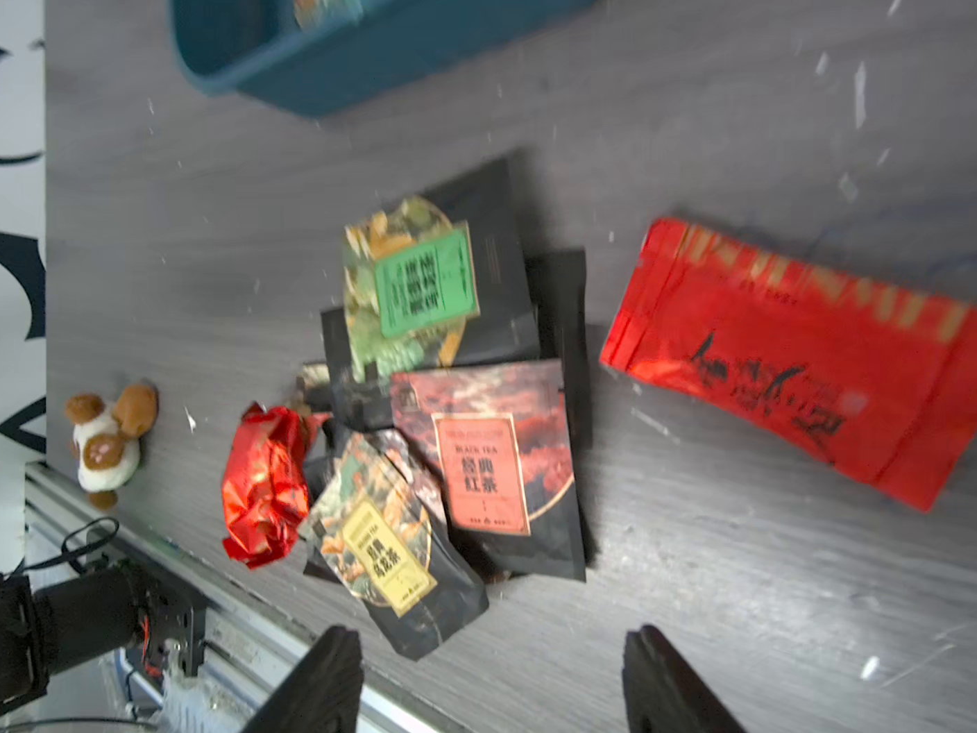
> You're trying to reach the lone red sachet. Move left or right? Use a full sentence.
To grasp the lone red sachet, the jaws have to slide right.
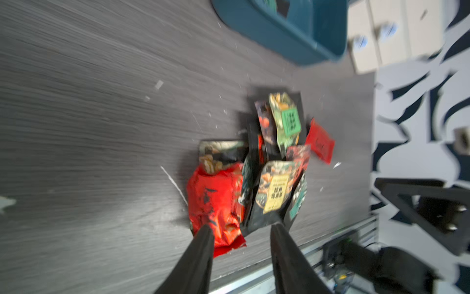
> You're trying to reach the crumpled red foil sachet near (216,198). Move left or right? Use a full sentence.
To grasp the crumpled red foil sachet near (216,198), the jaws have to slide left.
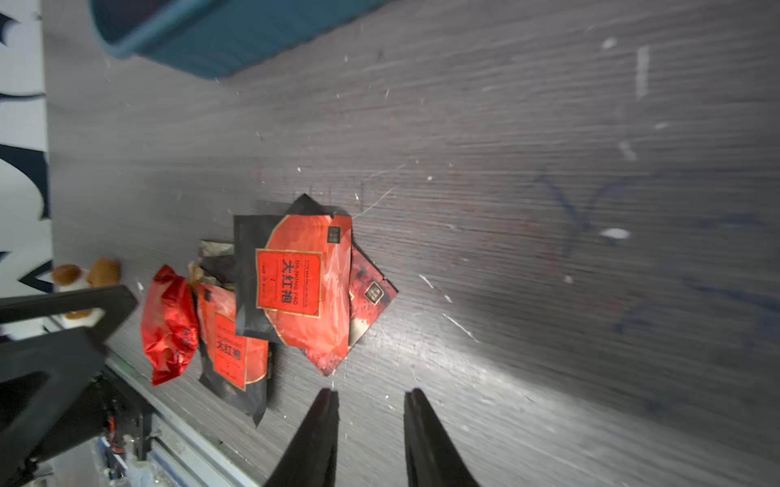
> You're trying to reach the crumpled red sachet near (169,325). Move left or right? Use a full sentence.
To grasp the crumpled red sachet near (169,325), the jaws have to slide left.
